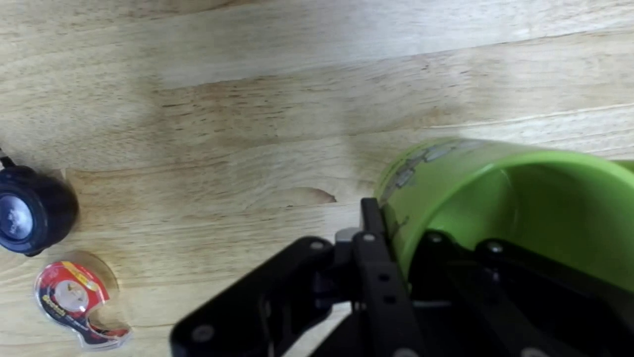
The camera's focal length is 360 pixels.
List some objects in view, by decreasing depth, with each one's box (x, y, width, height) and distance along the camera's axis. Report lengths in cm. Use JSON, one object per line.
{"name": "clear tape dispenser", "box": [34, 252, 97, 99], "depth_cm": 30.9}
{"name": "black tape measure", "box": [0, 150, 78, 106], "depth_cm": 27.6}

